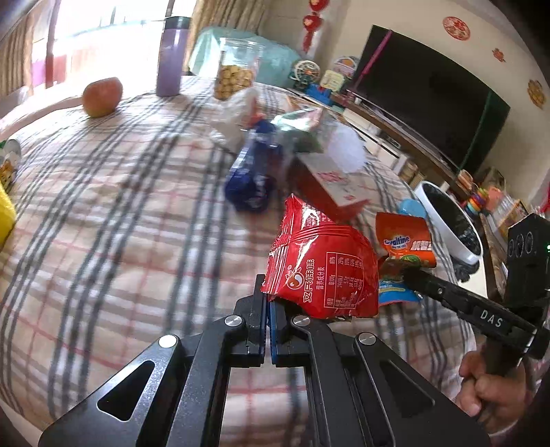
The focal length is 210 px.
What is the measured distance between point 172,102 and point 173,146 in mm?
217

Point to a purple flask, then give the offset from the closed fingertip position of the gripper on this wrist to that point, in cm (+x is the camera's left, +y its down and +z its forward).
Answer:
(170, 58), offset (19.8, -38.9, 18.1)

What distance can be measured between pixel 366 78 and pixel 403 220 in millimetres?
1723

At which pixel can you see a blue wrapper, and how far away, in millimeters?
(248, 182), 172 millimeters

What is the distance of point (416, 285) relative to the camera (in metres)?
0.144

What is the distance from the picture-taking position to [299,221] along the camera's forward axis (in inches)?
4.34

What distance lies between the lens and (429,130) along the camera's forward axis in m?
1.052

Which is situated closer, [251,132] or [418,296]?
[418,296]

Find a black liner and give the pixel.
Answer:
(450, 224)

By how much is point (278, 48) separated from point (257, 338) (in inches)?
88.73

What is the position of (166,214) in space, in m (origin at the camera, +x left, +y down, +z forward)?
(0.085, -0.010, 0.169)

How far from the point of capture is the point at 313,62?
1460 millimetres

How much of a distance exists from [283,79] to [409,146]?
1.220 m

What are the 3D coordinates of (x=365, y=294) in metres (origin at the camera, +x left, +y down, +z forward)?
(-0.050, 0.033, 0.092)

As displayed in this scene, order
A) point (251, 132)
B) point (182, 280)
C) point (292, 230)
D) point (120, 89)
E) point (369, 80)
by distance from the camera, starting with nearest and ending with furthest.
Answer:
1. point (292, 230)
2. point (182, 280)
3. point (251, 132)
4. point (120, 89)
5. point (369, 80)

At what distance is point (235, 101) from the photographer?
0.214m

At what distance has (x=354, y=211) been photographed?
0.206 metres

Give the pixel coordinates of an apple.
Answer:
(102, 96)

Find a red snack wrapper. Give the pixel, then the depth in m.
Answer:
[323,272], 0.091 m

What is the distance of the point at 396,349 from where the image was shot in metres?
0.128

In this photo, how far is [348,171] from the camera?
0.253 meters

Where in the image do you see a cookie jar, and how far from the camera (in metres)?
(235, 72), 0.364 metres

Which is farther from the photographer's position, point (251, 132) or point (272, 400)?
point (251, 132)
